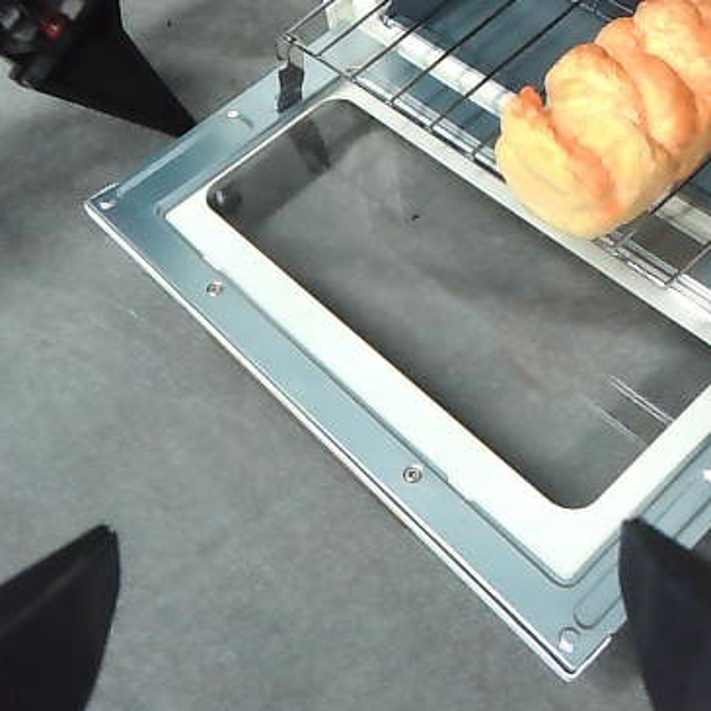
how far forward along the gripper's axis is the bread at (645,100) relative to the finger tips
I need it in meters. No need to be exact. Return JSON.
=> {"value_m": 0.20}
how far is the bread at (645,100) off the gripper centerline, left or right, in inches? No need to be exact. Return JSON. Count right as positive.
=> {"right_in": 4}
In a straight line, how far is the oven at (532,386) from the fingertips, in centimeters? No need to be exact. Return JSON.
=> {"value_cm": 26}
